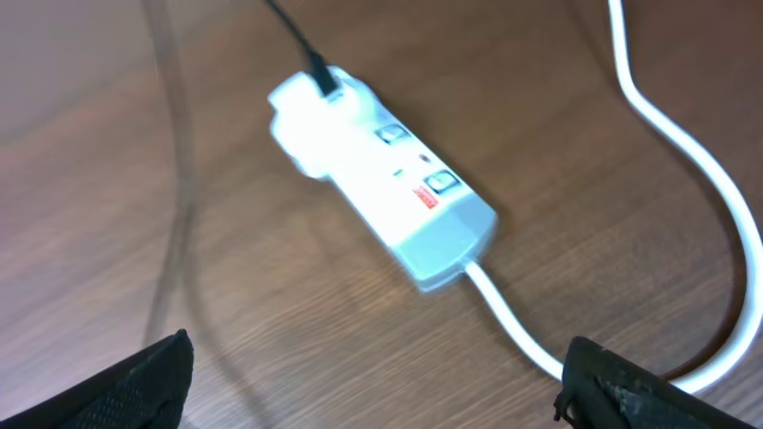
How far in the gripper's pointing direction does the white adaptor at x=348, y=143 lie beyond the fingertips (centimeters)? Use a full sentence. The gripper's remaining advance to be level with the white adaptor at x=348, y=143 is 17.8cm.
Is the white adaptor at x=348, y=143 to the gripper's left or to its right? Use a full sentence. Compared with the jaws, the white adaptor at x=348, y=143 is off to the left.
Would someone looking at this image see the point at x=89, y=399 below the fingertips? Yes.
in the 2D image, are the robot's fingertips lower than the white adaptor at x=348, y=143 Yes.
